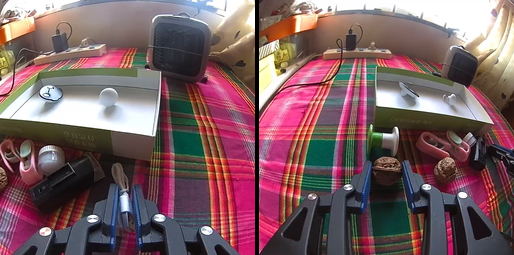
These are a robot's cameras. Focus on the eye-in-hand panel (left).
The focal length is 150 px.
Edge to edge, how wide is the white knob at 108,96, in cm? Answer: 2.5 cm.
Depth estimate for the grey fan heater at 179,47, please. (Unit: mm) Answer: 217 mm.
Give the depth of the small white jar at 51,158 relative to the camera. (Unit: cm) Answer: 12.7 cm.
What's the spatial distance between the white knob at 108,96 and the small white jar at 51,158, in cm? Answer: 11.5 cm.
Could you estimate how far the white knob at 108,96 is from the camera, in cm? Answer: 19.7 cm.
